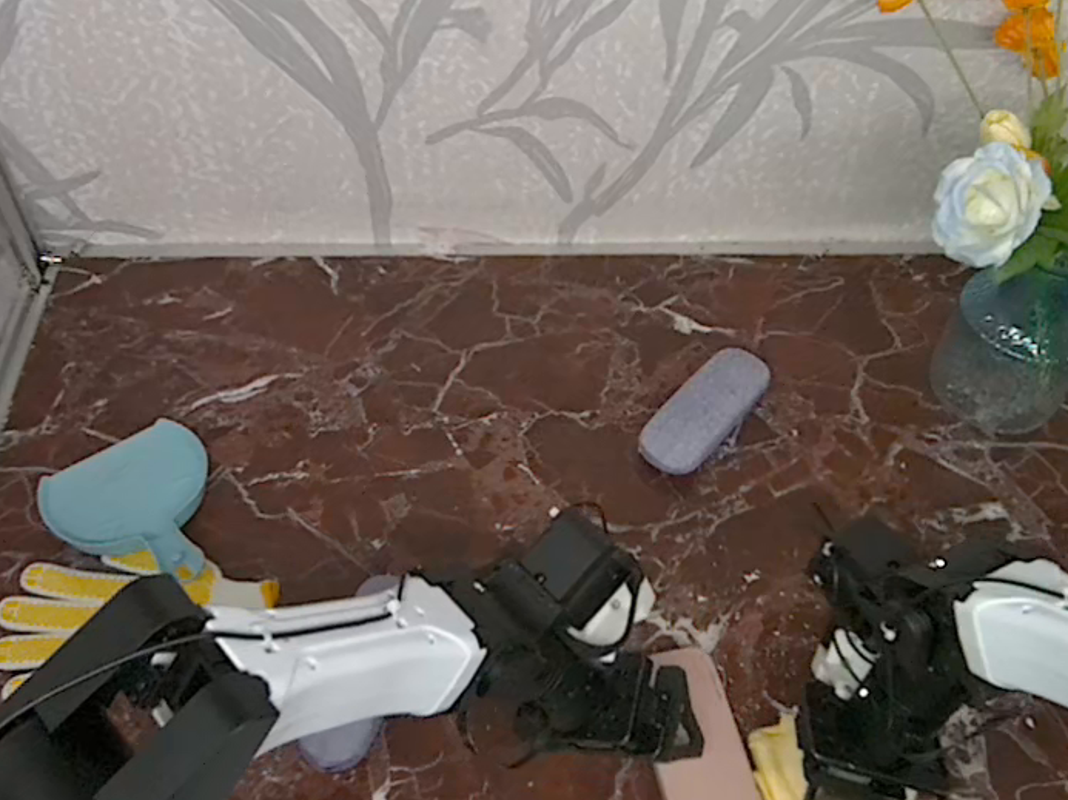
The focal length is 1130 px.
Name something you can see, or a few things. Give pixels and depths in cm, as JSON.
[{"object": "glass flower vase", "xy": [1013, 344], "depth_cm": 100.9}]
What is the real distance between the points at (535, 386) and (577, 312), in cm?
10.6
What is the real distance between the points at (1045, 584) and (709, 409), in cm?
45.5
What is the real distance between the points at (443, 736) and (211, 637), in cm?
43.6
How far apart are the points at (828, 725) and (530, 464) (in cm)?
37.5
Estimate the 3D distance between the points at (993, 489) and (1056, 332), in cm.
15.6
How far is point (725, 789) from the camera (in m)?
0.850
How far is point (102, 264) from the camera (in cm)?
123.5
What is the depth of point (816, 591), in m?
0.773
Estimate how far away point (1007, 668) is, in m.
0.616
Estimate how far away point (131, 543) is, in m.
0.958
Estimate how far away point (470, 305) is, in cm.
119.5
